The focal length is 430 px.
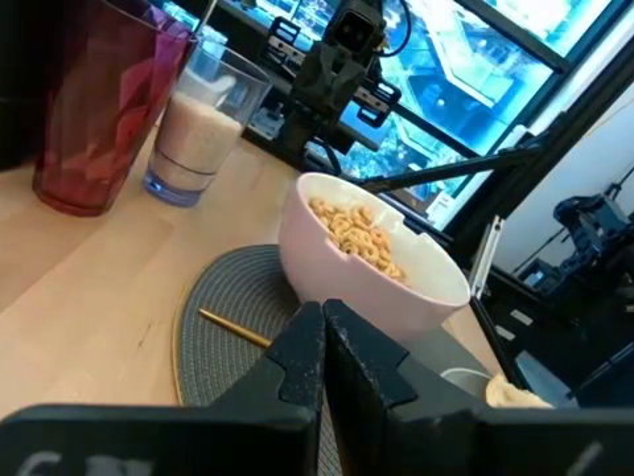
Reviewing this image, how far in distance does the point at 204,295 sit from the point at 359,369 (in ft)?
0.914

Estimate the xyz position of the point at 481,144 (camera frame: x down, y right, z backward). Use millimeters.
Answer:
(-737, 1290, -3517)

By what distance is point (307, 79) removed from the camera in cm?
53.5

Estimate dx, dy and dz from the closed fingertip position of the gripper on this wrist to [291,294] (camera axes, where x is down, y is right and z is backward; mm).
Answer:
(34, -26, -300)

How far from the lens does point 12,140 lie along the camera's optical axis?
309mm

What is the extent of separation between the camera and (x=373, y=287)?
1.055ft

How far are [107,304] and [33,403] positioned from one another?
0.279ft

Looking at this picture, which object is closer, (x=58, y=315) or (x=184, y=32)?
(x=58, y=315)

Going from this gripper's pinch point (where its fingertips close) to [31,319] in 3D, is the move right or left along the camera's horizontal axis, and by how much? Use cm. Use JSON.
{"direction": "left", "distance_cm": 16.5}

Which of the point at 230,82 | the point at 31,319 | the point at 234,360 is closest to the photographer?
the point at 31,319

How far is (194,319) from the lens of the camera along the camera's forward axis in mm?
305

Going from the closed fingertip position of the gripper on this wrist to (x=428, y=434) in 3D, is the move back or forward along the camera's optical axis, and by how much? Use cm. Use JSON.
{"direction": "back", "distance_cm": 6.2}

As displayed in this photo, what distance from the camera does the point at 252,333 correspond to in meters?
0.326

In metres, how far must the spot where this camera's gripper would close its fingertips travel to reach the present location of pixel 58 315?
0.208

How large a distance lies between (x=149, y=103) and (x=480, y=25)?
3465 millimetres

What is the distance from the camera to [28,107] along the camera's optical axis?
30.5 cm

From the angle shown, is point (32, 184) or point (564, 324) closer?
point (32, 184)

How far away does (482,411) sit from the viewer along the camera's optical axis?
3.8 centimetres

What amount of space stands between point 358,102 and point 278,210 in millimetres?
180

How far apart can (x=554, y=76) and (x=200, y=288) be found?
11.907 feet

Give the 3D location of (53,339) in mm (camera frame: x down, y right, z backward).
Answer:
(58, -151, -230)

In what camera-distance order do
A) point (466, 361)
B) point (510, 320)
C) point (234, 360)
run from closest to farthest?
point (234, 360) → point (466, 361) → point (510, 320)

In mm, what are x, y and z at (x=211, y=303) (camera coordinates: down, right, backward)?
(51, -83, -330)

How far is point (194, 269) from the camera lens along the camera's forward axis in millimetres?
359

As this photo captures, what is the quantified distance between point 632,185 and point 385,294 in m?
3.164

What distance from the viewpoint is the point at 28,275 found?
25.4cm

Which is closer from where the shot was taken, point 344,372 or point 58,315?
point 344,372
